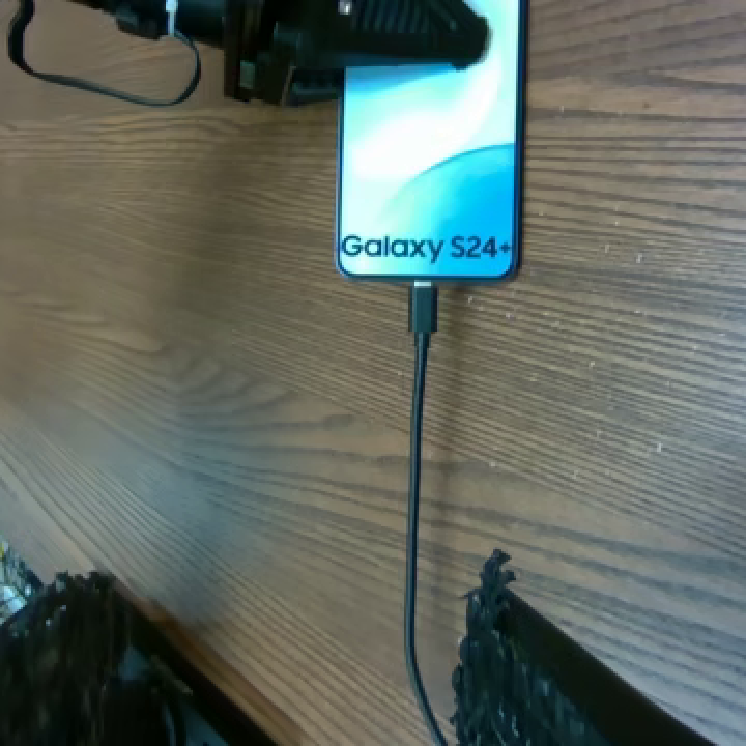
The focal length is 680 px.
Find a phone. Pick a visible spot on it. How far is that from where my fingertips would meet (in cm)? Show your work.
Where the fingertips would meet: pixel (291, 617), depth ≈ 9.5 cm
Phone: pixel (429, 117), depth ≈ 29.4 cm
Forward = object depth - fingertip depth = 29.4 - 9.5 = 19.9 cm
Right of the fingertips ≈ 6.0 cm
Down from the fingertips ≈ -14.6 cm
Distance = sqrt(forward^2 + right^2 + down^2) = sqrt(19.9^2 + 6.0^2 + (-14.6)^2) = 25.4 cm
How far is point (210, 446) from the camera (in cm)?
44.4
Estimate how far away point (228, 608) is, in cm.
42.7
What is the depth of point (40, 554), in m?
0.642
